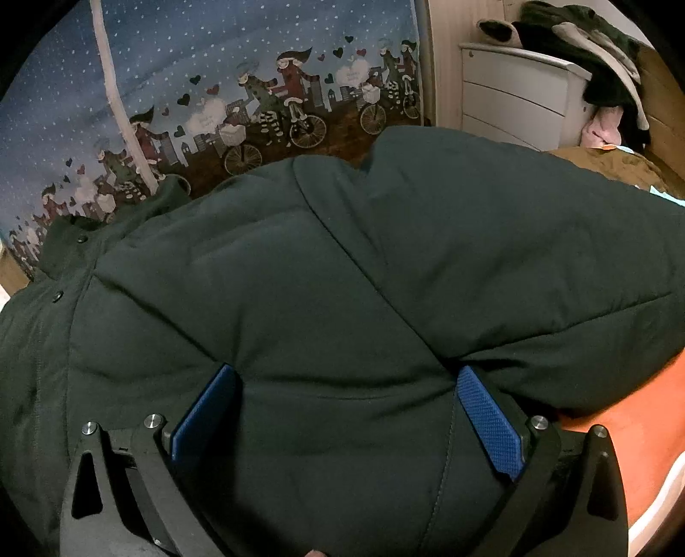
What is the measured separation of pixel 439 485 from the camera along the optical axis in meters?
0.08

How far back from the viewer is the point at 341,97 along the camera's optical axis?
0.55 metres

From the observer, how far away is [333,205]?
0.14 m

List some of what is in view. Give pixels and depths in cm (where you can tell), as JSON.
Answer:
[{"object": "curtain", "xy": [214, 86], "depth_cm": 39.7}, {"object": "snap placket", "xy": [58, 273]}, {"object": "drawers", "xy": [514, 99]}, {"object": "dark green padded coat", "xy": [343, 265], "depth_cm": 12.7}]

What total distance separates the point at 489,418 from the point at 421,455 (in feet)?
0.10

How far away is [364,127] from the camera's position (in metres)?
0.64

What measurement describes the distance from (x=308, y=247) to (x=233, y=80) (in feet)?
1.88

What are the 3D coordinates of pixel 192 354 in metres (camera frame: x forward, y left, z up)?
(0.114, 0.076, -0.032)

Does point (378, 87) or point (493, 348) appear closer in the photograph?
point (493, 348)

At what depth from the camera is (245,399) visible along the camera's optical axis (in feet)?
0.34

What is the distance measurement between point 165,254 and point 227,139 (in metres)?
0.53

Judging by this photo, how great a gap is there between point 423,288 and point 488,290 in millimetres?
30

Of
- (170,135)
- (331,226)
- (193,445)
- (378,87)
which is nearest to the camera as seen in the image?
(193,445)

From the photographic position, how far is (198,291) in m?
0.12

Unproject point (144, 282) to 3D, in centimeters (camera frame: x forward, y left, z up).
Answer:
(12.1, 11.6, 0.4)

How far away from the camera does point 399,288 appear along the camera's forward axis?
118mm

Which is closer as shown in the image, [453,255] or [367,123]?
[453,255]

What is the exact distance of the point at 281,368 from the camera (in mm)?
109
